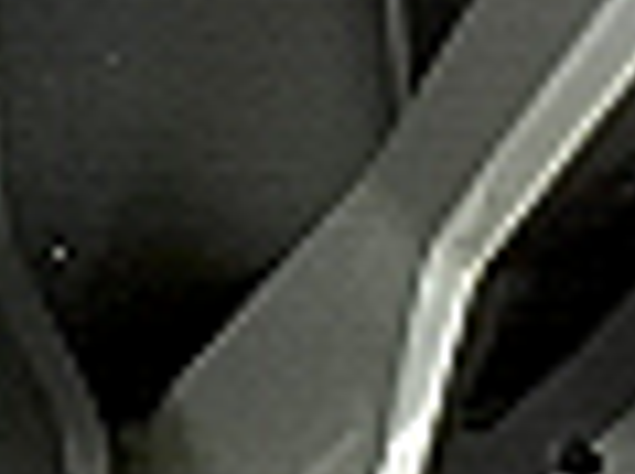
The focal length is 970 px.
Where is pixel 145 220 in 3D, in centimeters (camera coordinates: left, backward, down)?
(5.5, -30.5, -0.5)

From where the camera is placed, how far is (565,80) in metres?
0.168

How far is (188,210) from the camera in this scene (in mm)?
317

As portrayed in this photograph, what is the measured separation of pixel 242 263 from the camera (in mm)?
333

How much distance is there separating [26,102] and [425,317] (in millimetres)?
147

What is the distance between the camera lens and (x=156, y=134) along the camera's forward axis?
12.13 inches

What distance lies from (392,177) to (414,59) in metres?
0.199

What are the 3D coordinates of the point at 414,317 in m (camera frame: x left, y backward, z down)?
(-0.019, -0.190, 0.016)

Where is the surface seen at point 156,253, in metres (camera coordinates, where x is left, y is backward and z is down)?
(0.052, -0.308, 0.005)

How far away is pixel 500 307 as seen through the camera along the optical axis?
0.191 meters

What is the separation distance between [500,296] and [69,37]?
0.162 meters

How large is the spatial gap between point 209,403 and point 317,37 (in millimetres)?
181

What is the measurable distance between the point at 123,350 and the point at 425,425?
0.137 metres

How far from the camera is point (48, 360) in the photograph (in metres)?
0.224

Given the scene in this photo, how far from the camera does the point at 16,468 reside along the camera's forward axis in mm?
223

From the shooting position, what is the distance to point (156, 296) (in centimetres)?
30.8

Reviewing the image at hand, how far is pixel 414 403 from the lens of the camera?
0.190 meters
